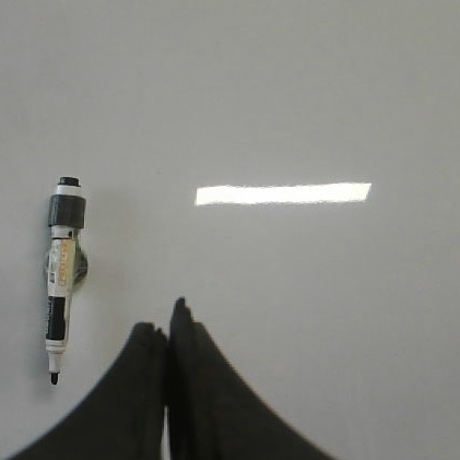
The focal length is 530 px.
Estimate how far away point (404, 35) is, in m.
0.371
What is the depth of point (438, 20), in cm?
37.1
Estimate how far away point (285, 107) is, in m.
0.374
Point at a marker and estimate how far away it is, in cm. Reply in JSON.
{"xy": [67, 204], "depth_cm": 35.0}
